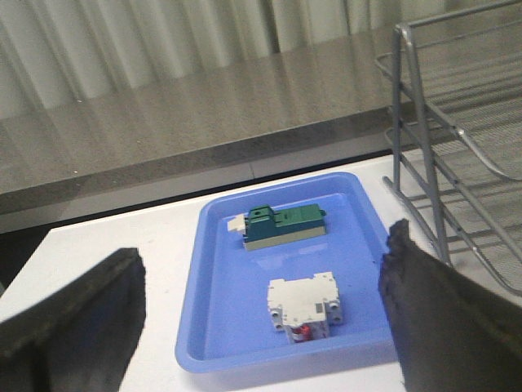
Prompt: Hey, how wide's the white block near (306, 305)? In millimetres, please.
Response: 74 mm wide.

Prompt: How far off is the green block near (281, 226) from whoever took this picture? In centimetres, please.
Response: Looks like 56.5 cm.

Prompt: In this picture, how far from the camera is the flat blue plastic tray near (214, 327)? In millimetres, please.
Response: Somewhere near 470 mm.

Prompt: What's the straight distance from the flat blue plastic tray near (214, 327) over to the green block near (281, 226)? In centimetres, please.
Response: approx 16.5 cm

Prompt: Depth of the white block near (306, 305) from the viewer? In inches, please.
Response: 16.5 in, roughly.

